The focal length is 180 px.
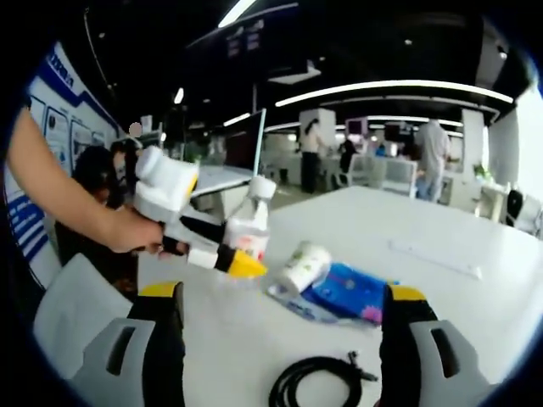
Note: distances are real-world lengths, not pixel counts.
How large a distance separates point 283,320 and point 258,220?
0.168 metres

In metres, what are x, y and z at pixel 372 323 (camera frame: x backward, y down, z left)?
(-0.202, 0.177, -0.139)

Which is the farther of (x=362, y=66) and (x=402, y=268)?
(x=362, y=66)

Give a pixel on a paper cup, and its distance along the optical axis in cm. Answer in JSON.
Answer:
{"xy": [300, 266], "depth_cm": 28.1}

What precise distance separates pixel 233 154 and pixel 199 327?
0.702 meters

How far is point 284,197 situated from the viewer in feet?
11.703

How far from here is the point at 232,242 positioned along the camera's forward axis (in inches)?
8.46

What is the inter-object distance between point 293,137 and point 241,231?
5249mm

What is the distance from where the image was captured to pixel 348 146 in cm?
280.4

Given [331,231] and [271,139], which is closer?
[331,231]

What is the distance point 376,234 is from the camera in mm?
481

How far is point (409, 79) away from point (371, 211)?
12.843ft

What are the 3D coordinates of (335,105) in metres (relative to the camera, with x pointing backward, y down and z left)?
(-4.800, -3.145, -1.736)

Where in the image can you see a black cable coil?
(318, 381)

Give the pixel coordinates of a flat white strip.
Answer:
(433, 257)

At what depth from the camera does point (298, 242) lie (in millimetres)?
476

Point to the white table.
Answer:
(441, 228)

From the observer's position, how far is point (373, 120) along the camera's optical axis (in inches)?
176.08

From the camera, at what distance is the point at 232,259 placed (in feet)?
0.634

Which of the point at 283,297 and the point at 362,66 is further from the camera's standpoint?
the point at 362,66

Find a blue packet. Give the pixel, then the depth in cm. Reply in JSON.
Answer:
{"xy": [348, 292], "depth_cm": 25.1}

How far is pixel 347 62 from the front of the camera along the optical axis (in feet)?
8.032
